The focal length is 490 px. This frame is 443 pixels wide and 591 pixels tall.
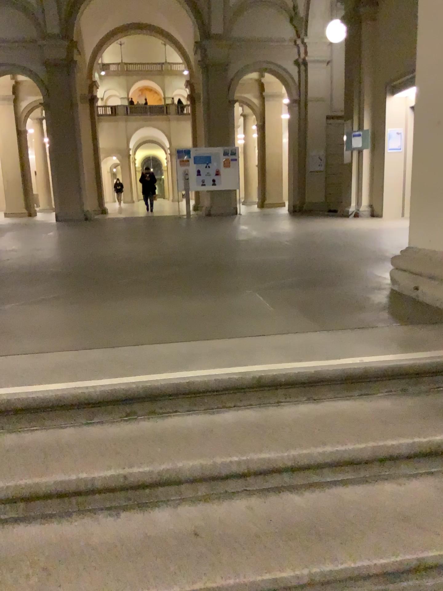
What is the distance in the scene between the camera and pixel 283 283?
3445 millimetres

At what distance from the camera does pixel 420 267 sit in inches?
110

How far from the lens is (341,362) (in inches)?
73.6

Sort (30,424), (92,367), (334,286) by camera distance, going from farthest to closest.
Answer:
1. (334,286)
2. (92,367)
3. (30,424)

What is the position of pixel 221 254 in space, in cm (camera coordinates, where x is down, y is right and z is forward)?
(-35, 1, 490)

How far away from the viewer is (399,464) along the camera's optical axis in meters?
1.64

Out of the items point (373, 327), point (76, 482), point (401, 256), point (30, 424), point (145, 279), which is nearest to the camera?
point (76, 482)

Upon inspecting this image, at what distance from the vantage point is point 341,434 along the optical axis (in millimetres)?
1624

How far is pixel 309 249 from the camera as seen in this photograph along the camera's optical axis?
495 cm

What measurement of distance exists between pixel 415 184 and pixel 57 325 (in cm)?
218

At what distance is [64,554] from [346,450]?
88 cm

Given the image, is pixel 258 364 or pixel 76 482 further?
pixel 258 364

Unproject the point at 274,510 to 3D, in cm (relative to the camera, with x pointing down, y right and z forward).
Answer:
(66, 16, 147)

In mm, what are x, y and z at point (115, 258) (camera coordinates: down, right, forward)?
(-298, -1031, 4797)

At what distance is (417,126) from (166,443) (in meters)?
2.32

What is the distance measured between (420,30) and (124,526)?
2911mm

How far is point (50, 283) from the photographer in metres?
3.69

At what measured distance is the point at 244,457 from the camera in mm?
1511

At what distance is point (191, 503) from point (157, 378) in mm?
460

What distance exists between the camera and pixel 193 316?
2.62 m

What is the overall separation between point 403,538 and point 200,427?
70cm

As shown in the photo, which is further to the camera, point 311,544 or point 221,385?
point 221,385

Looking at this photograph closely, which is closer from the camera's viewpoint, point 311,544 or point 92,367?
point 311,544
